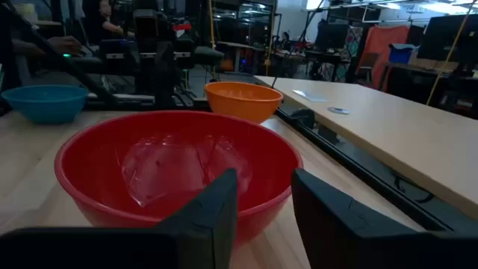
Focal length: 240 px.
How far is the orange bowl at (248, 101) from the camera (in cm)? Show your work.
Physical size ≈ 18.4 cm
Edge pixels: (206, 92), (276, 108)
Apparent size = √((276 - 206)² + (108 - 92)²) = 72 px
Distance = focal length × physical size / apparent size = 240 × 18.4 / 72 = 61.3 cm
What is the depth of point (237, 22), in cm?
481.3
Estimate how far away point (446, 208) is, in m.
0.416
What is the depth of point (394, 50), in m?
3.654
